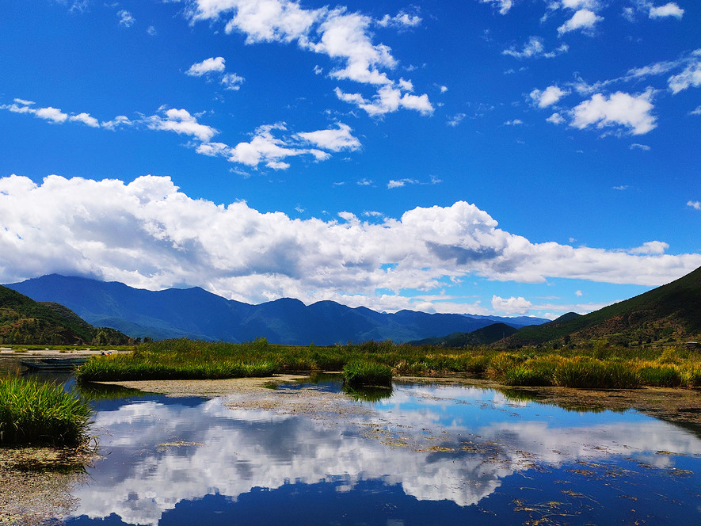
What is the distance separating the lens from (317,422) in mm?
16036

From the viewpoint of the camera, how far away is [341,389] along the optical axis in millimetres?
27836

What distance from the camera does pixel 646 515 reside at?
8.46 m

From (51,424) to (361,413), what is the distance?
448 inches

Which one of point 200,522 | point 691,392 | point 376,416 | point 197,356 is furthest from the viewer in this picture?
point 197,356

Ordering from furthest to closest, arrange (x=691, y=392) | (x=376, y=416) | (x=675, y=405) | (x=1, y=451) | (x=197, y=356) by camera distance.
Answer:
(x=197, y=356), (x=691, y=392), (x=675, y=405), (x=376, y=416), (x=1, y=451)

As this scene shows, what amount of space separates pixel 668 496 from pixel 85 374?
30.8m

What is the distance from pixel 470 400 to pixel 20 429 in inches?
810

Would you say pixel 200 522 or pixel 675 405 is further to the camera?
pixel 675 405

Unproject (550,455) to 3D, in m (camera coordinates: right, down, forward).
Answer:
(5.72, 5.59, 12.80)

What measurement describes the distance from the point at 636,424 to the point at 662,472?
775 cm

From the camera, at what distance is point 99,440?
12455 millimetres

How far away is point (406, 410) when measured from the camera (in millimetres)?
20118

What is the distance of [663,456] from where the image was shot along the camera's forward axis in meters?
13.0

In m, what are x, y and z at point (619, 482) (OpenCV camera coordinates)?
(6.27, 5.19, 10.44)

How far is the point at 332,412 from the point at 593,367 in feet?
73.6

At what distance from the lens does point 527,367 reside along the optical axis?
112ft

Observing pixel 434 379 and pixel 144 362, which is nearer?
pixel 144 362

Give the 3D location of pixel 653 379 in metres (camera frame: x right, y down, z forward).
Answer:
(21.86, 8.55, 32.80)

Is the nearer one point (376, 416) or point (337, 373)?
point (376, 416)

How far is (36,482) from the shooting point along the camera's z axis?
8418mm

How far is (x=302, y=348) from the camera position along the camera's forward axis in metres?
49.1

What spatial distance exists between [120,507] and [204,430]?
6.54 metres
